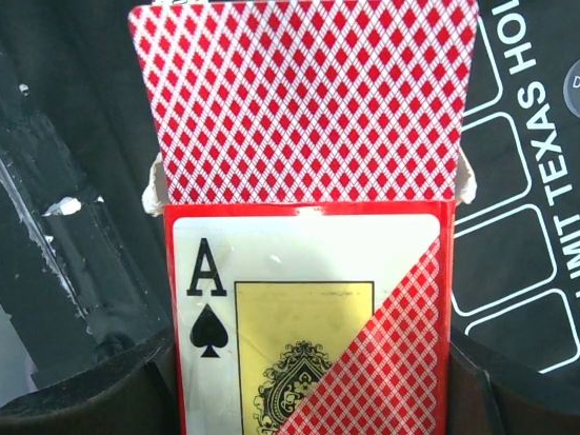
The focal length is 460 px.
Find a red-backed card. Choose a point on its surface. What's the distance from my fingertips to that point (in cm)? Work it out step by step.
Where the fingertips would meet: at (311, 316), depth ≈ 14.9 cm
Red-backed card: at (305, 90), depth ≈ 8.7 cm
Ahead = object depth − fingertip depth = 8.7 − 14.9 = -6.2 cm
Right of the fingertips ≈ 0.0 cm
Down from the fingertips ≈ -5.1 cm
Straight-line distance = √(ahead² + right² + down²) = √((-6.2)² + 0.0² + (-5.1)²) = 8.0 cm
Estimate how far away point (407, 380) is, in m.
0.086
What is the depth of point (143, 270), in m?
0.366
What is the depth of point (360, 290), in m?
0.097
